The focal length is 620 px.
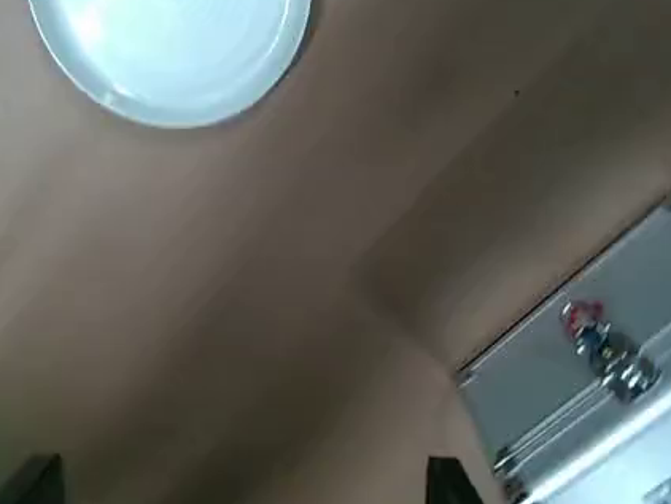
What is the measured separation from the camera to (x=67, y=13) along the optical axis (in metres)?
0.402

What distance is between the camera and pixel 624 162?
50.2 cm

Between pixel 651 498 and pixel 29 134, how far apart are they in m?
0.549

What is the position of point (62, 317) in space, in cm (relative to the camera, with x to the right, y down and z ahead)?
(-23.5, 5.6, 51.1)

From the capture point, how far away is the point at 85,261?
49.1 centimetres

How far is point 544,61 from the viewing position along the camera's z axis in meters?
0.460

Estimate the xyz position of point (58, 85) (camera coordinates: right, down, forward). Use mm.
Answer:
(-199, -120, 428)

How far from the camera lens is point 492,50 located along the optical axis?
0.452m

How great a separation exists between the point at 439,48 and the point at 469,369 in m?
0.281

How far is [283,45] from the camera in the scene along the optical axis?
425mm

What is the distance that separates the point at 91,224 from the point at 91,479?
28.3 cm

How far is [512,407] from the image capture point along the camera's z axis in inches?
19.65

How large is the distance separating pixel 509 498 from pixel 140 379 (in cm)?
32.4

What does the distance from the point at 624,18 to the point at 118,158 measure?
1.238ft

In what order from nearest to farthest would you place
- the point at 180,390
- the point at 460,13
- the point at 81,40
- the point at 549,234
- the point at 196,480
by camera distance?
the point at 81,40, the point at 460,13, the point at 549,234, the point at 180,390, the point at 196,480

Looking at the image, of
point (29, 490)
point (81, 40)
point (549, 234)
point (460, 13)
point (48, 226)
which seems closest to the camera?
point (29, 490)

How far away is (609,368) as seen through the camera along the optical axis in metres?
0.448

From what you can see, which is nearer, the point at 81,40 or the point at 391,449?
the point at 81,40

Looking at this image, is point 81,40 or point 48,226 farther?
point 48,226

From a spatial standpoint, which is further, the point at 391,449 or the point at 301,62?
the point at 391,449

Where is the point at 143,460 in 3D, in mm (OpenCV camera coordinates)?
(-190, 206, 591)

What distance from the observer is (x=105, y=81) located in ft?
1.390

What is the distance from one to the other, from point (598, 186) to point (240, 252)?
0.953 feet
